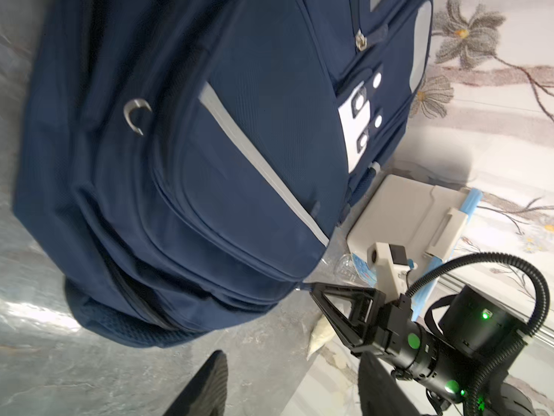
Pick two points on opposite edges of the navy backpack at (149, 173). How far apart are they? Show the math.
Physical size ≈ 37.6 cm
Edge pixels: (18, 173), (374, 173)
Size in the image = 374 − 18 = 356 px
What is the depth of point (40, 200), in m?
0.13
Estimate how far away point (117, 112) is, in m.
0.12
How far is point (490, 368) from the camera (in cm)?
25.9
